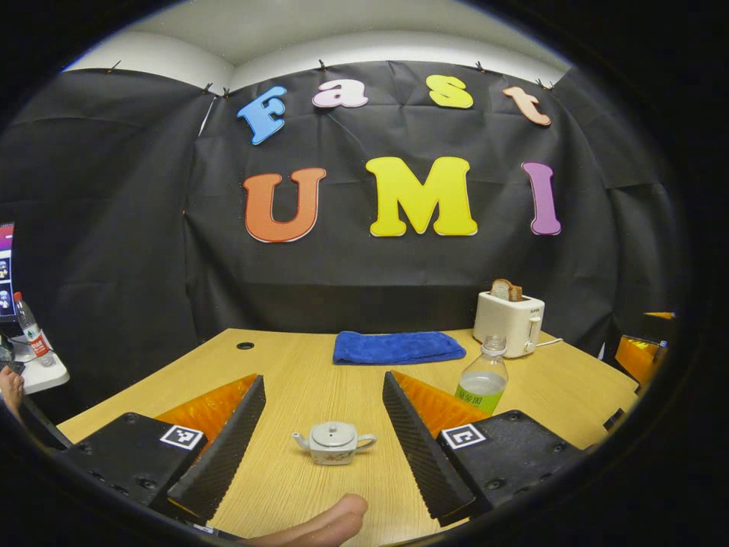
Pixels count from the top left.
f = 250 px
Let me check the distance from the point at [193, 196] to the table at pixel [307, 379]. Roughly is fine. Reply in plain English.
88 cm or so.
Give the 3D distance separating the point at [304, 458] and the point at [261, 284]. Roughly is fine. Reply in plain English.
It comes to 64 cm.
Okay, the table at pixel [307, 379] versus the point at [304, 458]: which one's closer to the camera? Reply in plain English.
The point at [304, 458] is the nearer one.
Is the point at [371, 390] less than 30 cm from the camera? Yes or no?
No
What distance separates the point at [240, 270] from the point at [460, 429]? Roughly is fine. Reply in plain English.
It's about 82 cm.
checking depth order, the point at [240, 270] or the point at [460, 429] nearer the camera? Reply in plain English.
That would be the point at [460, 429].
Estimate the camera's range to the point at [177, 207]. Roughly is fine. Reply in plain English.
The point at [177, 207] sits about 71 cm away.
